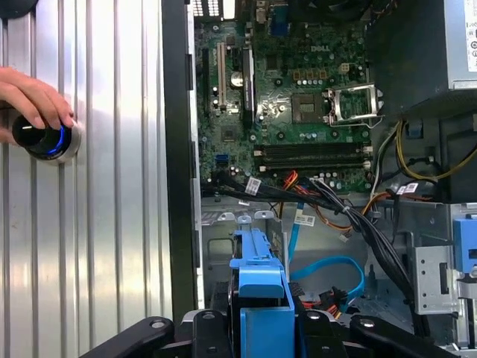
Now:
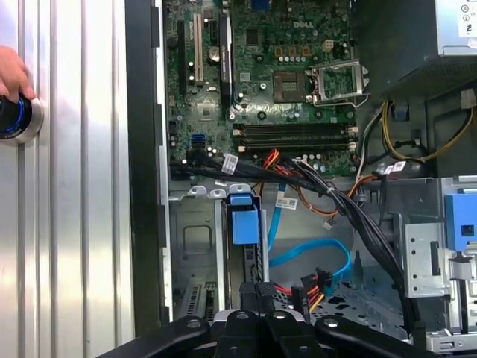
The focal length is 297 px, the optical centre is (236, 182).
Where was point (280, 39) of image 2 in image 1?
[298, 62]
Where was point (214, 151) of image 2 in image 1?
[236, 170]
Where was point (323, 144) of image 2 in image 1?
[339, 163]
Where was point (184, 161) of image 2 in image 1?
[209, 180]
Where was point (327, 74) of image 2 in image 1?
[343, 95]
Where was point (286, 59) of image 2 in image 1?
[304, 82]
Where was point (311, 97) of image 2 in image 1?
[328, 118]
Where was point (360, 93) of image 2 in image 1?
[375, 115]
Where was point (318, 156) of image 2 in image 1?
[334, 174]
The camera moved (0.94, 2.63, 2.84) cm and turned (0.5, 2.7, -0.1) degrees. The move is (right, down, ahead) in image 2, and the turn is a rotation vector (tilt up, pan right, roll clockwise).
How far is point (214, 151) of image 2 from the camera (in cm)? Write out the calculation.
Same point in image 1: (236, 170)
Lens distortion: small
Without the rotation = (236, 170) rotated by (-0.5, -2.7, 0.1) degrees = (222, 173)
Shift in y = 173 - 151 = 22 px
Pixels from centre = 173 - 182 = -9 px
Depth = (focal length · move down - pixels from centre · move ahead) / shift = (297 · 2.63 - (-9) · 2.84) / 22 = (781.11 - (-25.56)) / 22 = 806.67 / 22 = 36.7 cm
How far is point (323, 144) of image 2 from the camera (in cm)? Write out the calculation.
Same point in image 1: (339, 163)
Lens distortion: small
Without the rotation = (339, 163) rotated by (-0.5, -2.7, 0.1) degrees = (324, 166)
Shift in y = 166 - 144 = 22 px
Pixels from centre = 166 - 182 = -16 px
Depth = (focal length · move down - pixels from centre · move ahead) / shift = (297 · 2.63 - (-16) · 2.84) / 22 = (781.11 - (-45.44)) / 22 = 826.55 / 22 = 37.6 cm
